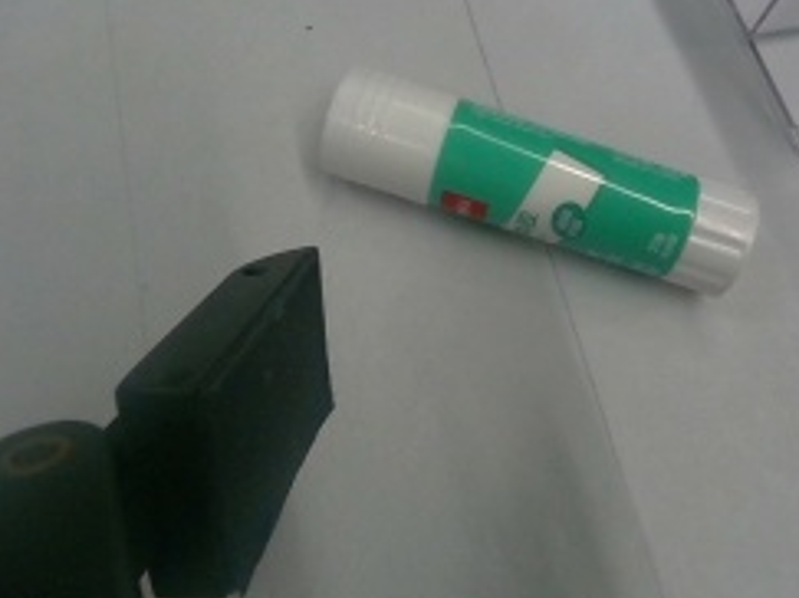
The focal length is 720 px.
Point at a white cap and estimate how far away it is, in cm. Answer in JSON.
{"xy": [386, 116], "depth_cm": 15.3}
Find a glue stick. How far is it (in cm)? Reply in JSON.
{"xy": [429, 146], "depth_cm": 15.3}
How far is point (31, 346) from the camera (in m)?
0.148
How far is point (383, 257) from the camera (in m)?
0.166
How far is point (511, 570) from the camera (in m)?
0.146
